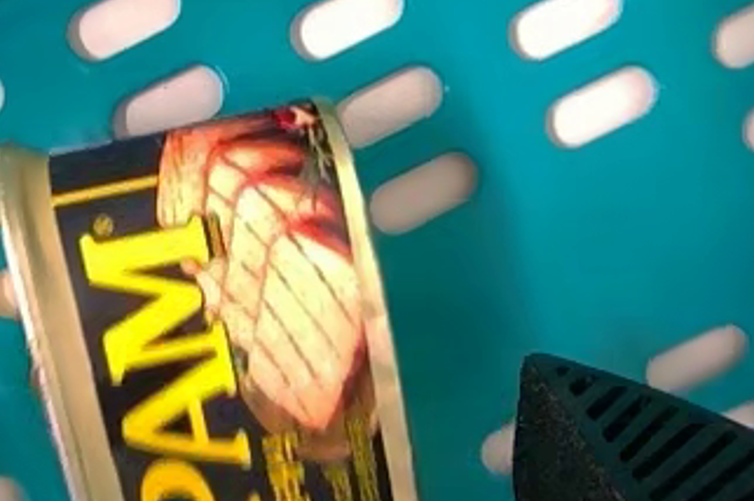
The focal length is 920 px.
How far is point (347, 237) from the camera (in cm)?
13.1
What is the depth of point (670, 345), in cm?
18.8
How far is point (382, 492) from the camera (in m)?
0.136
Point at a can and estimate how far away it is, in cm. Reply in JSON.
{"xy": [195, 275], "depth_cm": 12.9}
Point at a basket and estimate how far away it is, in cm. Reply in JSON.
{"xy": [680, 94], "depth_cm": 17.7}
